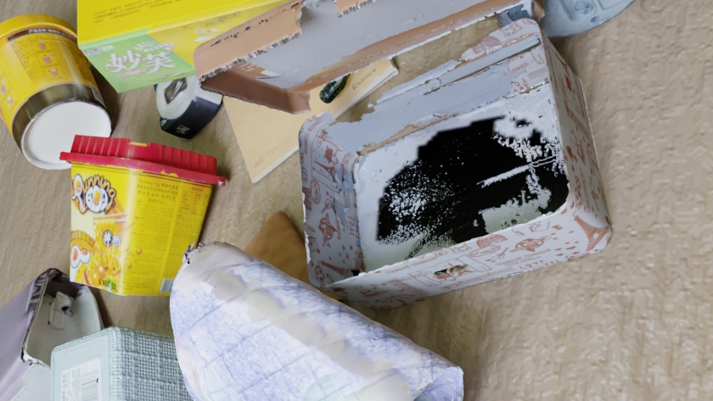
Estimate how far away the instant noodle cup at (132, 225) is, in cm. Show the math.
Edge pixels: (70, 182), (225, 182)
Physical size: about 13.2 cm
Size in the image = 225 - 70 = 155 px
Focal length: about 780 px
Distance from the camera = focal length * physical size / size in the image = 780 * 13.2 / 155 = 66.4 cm
